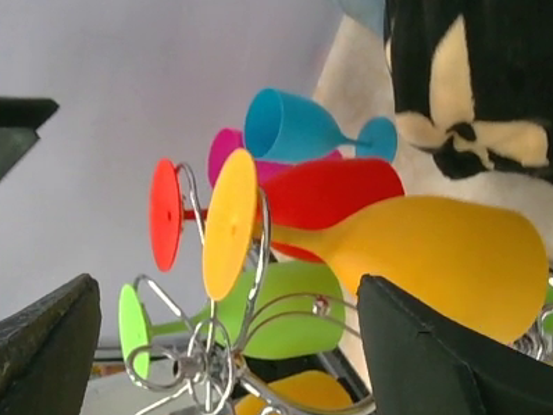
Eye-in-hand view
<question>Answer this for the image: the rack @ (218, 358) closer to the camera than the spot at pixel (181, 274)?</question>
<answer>Yes.</answer>
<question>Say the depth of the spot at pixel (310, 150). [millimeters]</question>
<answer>608mm.</answer>
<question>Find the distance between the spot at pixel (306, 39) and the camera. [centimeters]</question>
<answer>82.6cm.</answer>
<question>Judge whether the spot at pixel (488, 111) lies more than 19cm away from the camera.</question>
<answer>Yes.</answer>
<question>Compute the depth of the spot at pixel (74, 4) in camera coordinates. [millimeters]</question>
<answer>670mm.</answer>
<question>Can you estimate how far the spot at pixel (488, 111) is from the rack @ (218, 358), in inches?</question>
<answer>9.5in.</answer>
